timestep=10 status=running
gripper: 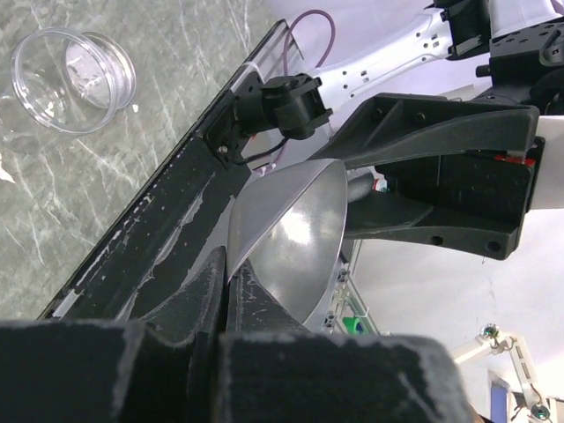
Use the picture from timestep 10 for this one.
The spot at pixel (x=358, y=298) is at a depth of 945 mm.
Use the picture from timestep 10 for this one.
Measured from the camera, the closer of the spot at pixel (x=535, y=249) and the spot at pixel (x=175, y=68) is the spot at pixel (x=175, y=68).
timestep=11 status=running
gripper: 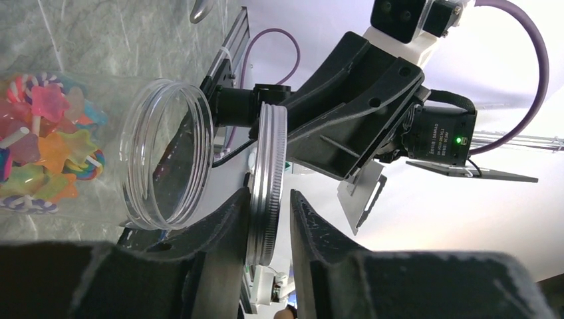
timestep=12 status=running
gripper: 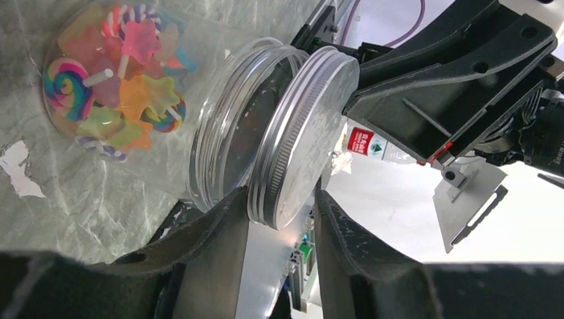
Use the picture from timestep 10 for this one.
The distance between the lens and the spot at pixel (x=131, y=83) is 452 mm.
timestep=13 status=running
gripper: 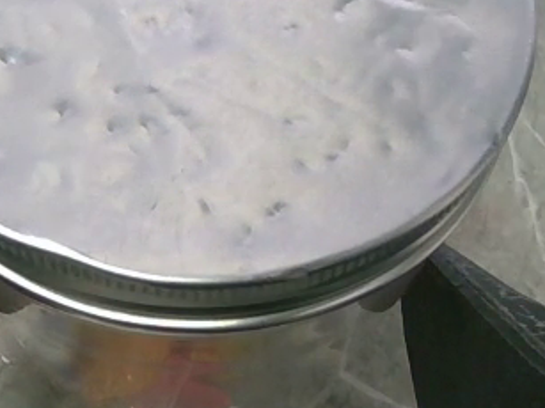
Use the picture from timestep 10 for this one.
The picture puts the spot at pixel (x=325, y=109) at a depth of 551 mm.
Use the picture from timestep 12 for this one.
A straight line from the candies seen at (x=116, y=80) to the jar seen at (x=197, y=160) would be 51 mm long.
